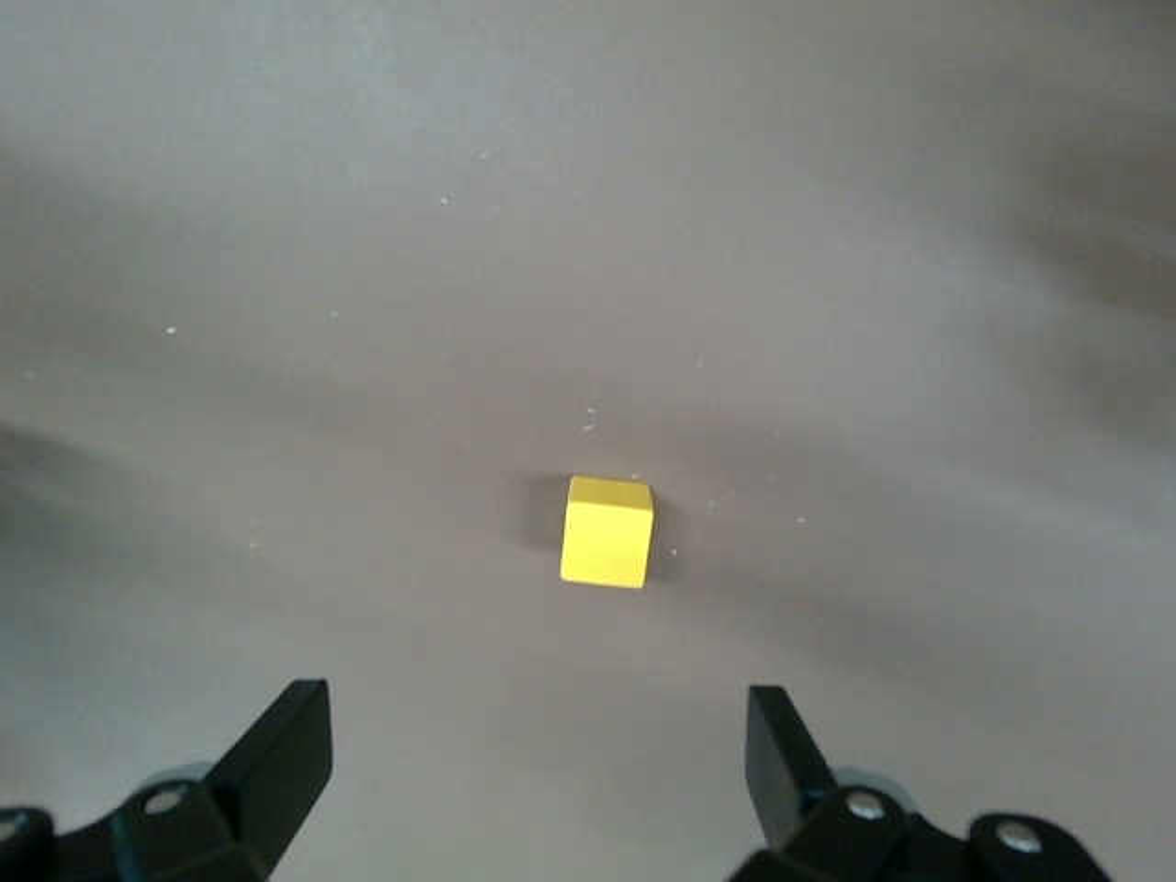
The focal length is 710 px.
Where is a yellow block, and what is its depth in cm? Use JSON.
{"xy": [610, 513], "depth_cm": 40.3}
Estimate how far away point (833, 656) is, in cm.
47.6
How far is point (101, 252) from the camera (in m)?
0.426
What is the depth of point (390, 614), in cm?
48.3
